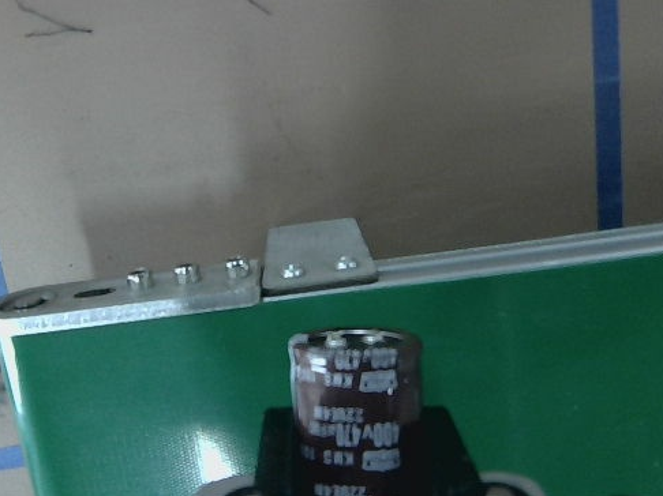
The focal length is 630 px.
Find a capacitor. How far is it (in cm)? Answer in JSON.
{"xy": [354, 378], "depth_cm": 12.9}
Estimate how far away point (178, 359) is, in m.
0.182
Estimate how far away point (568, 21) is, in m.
0.231
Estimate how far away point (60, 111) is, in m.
0.234
